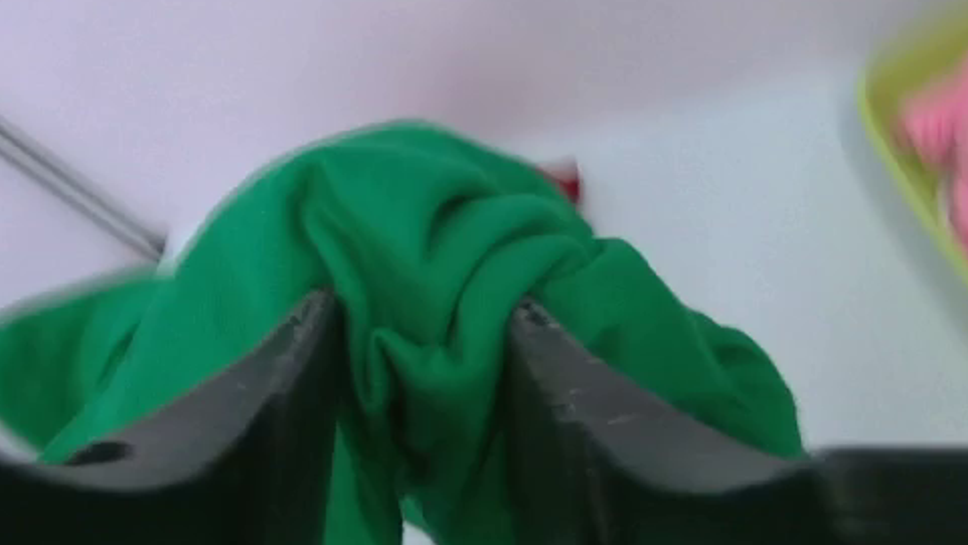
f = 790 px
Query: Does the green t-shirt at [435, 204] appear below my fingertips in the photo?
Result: No.
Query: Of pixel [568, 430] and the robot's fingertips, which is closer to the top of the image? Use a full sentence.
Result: The robot's fingertips are nearer the top of the image than pixel [568, 430].
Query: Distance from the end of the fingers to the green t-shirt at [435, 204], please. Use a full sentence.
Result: The distance from the fingertips to the green t-shirt at [435, 204] is 2.0 centimetres.
